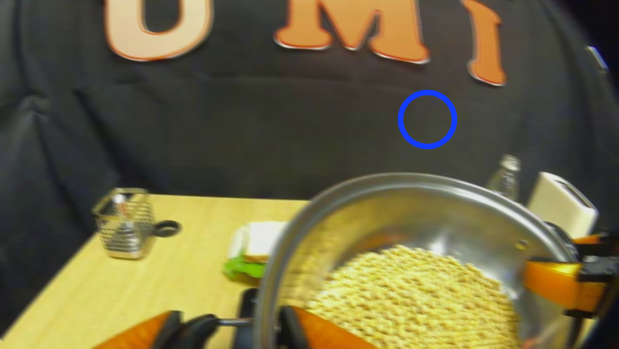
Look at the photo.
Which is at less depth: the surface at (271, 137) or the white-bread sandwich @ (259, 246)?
the white-bread sandwich @ (259, 246)
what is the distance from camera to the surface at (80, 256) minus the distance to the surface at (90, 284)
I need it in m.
about 0.047 m
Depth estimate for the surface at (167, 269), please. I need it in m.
about 0.358 m
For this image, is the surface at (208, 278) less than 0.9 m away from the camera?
yes
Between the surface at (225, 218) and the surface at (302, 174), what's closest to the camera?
the surface at (225, 218)
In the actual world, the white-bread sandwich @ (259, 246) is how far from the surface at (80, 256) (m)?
about 0.323 m
